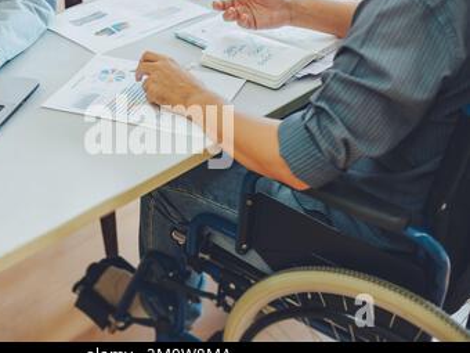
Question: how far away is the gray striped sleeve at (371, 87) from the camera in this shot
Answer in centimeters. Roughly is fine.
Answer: Somewhere near 169 cm.

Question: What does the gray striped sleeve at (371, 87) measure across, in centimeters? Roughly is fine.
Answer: 16 cm, roughly.

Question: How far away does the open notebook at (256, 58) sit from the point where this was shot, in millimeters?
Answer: I'd say 2075 mm.

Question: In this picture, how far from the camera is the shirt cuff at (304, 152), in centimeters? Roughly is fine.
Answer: Its depth is about 178 cm.

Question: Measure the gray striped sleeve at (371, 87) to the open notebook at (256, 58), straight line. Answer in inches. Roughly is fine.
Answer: Around 16 in.

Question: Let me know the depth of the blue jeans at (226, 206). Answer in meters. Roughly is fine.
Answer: 2.06 m, roughly.

